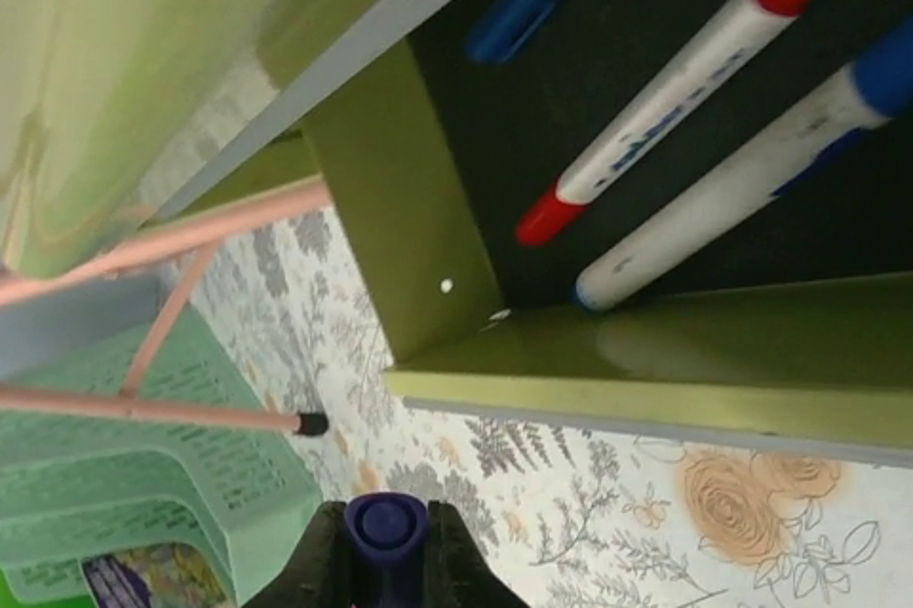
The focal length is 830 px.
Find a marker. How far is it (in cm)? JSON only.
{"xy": [858, 109], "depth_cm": 16.3}
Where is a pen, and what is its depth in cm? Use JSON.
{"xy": [524, 8], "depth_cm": 23.3}
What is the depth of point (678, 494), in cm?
31.0
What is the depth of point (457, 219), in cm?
31.4
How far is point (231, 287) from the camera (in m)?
0.70
